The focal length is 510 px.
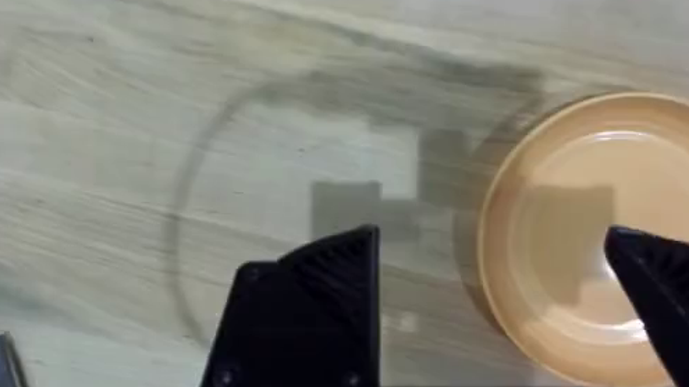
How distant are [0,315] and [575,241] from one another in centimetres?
37.6

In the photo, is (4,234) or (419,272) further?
(4,234)

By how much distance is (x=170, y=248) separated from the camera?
1.100 feet

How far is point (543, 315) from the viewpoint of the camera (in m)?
0.310

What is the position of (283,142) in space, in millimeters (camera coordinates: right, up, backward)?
(-38, 32, -327)

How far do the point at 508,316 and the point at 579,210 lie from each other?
0.079 meters

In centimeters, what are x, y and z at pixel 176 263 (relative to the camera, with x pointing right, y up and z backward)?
(-10.9, -4.6, -33.5)

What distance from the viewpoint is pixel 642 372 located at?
0.977 ft

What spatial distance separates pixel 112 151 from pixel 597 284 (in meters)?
0.320

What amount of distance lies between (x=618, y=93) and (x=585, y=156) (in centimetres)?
4.1

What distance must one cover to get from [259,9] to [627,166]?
249 mm

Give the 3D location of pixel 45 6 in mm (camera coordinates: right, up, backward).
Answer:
(-190, 119, -341)

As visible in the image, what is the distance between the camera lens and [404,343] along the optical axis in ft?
1.056

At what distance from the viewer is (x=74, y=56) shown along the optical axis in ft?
1.114

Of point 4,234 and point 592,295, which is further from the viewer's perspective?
point 4,234

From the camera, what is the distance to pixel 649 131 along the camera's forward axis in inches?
11.91

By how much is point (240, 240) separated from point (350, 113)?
0.108 m

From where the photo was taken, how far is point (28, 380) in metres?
0.347

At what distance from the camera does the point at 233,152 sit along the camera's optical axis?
0.330 m

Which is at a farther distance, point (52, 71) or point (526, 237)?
point (52, 71)

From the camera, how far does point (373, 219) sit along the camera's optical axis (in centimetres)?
32.2
